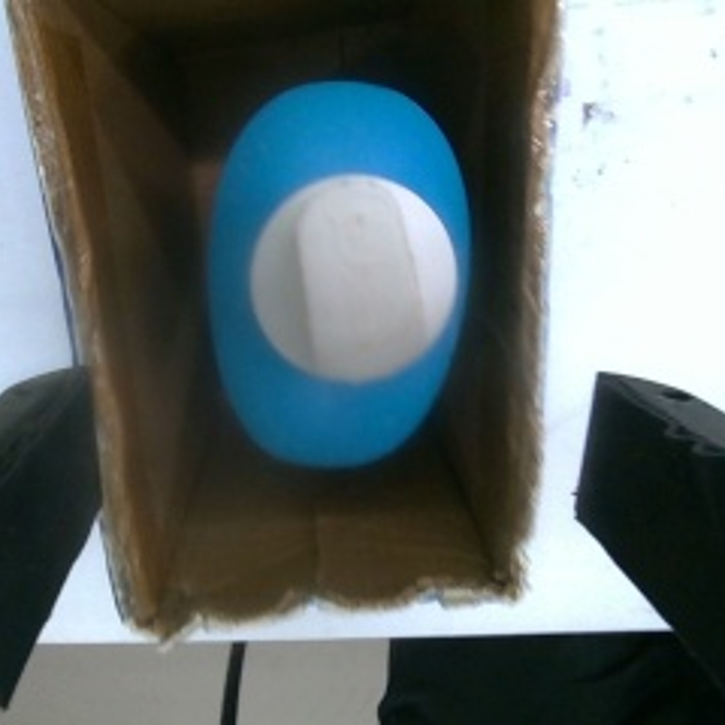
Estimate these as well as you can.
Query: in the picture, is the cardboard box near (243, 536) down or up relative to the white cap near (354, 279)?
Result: down
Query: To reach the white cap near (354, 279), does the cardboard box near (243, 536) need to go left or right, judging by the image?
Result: right
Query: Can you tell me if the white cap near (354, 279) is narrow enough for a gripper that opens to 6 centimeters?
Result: yep
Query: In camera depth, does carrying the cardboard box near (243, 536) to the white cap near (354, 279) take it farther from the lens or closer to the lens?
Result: closer
